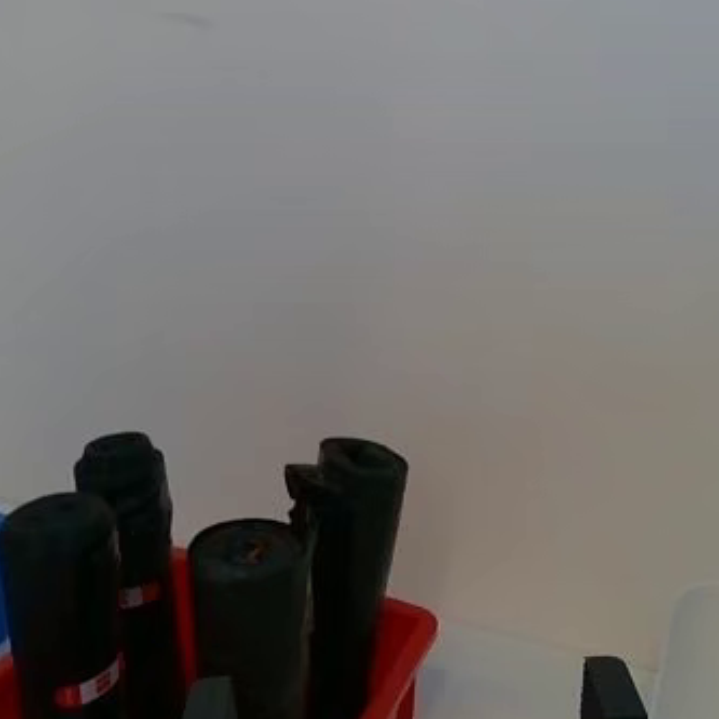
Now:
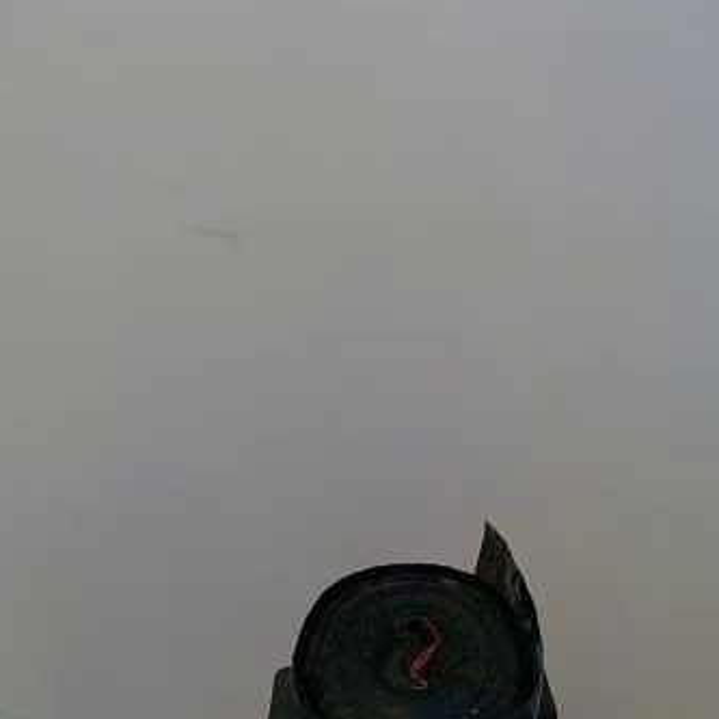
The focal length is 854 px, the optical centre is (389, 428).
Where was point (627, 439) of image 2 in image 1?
[537, 200]
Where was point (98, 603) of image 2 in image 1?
[72, 378]
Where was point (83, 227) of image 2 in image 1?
[59, 15]
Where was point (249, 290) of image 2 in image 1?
[215, 73]
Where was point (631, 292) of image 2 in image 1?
[544, 69]
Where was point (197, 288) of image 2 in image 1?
[168, 72]
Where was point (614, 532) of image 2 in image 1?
[524, 282]
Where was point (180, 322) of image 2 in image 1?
[151, 106]
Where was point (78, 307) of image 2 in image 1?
[55, 93]
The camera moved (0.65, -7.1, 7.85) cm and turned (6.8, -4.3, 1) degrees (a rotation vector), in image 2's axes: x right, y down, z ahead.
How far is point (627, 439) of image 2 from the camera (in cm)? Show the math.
Match in image 1: (537, 200)
Lens distortion: small
Without the rotation = (537, 200) rotated by (-6.8, 4.3, -1) degrees = (596, 300)
Disparity in y = 300 - 439 = -139 px
Pixels from centre = 300 - 428 = -128 px
Depth = (focal length × move down - pixels from centre × move ahead) / disparity = (854 × (-7.1) - (-128) × 7.85) / (-139) = (-6063.4 - (-1004.8)) / (-139) = -5058.6 / (-139) = 36.4 cm
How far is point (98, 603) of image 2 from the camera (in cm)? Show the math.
Match in image 1: (72, 378)
Lens distortion: small
Without the rotation = (72, 378) rotated by (-6.8, 4.3, -1) degrees = (143, 484)
Disparity in y = 484 - 603 = -119 px
Pixels from centre = 484 - 428 = 56 px
Depth = (focal length × move down - pixels from centre × move ahead) / disparity = (854 × (-7.1) - 56 × 7.85) / (-119) = (-6063.4 - 439.6) / (-119) = -6503 / (-119) = 54.6 cm
